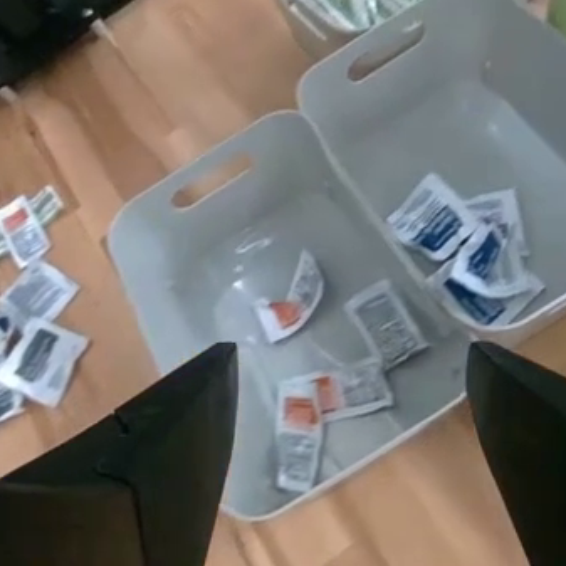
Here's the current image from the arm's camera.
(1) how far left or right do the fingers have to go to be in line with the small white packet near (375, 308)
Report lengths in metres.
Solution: 0.030 to the right
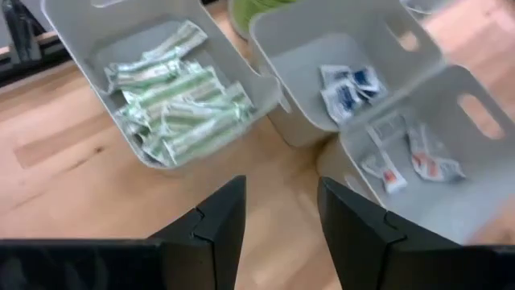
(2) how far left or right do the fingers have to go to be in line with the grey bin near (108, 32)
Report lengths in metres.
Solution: 0.179 to the left
